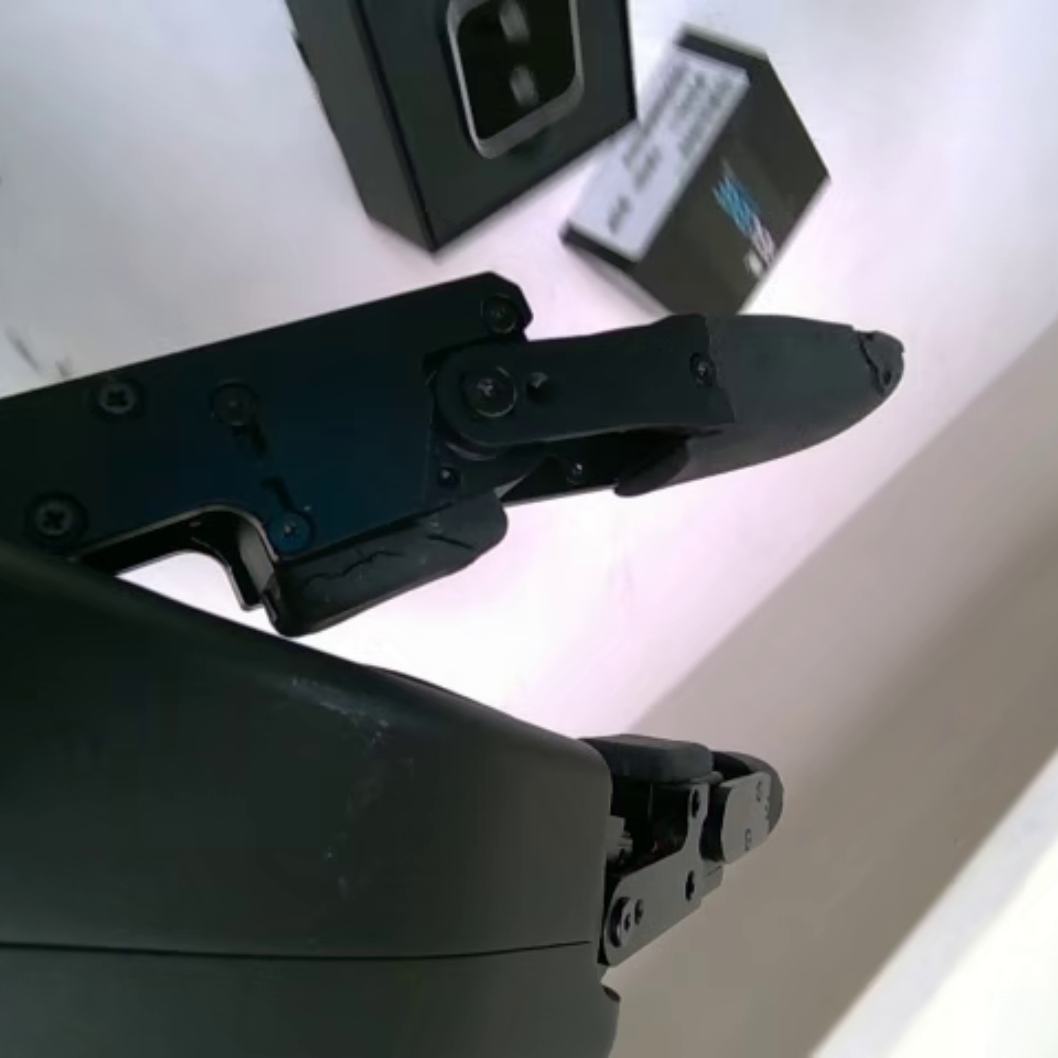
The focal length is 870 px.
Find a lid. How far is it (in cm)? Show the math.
Location: (697, 186)
Endpoints: (640, 287), (775, 72)
Size in the image = sqrt((775 - 640)^2 + (287 - 72)^2) = 254 px
Actual size: about 9.0 cm
Depth = focal length * actual size / size in the image = 870 * 9.0 / 254 = 30.8 cm
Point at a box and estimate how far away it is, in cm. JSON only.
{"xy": [486, 87], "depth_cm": 23.4}
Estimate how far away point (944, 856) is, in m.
0.57
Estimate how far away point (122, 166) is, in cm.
22.1
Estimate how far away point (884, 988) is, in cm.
53.6
